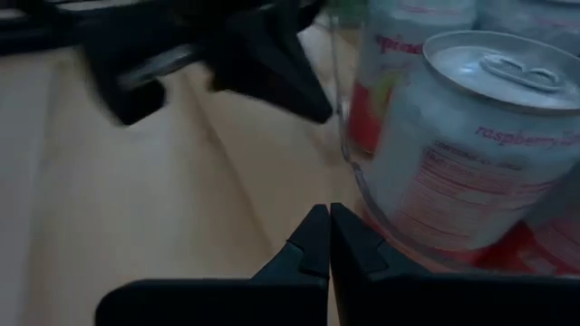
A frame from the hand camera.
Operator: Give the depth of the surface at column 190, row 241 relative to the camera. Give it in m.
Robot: 0.190 m
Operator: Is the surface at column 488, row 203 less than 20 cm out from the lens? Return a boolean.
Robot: True
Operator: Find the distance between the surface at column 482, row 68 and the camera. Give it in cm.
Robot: 12.0 cm
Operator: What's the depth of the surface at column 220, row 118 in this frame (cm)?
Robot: 28.2 cm
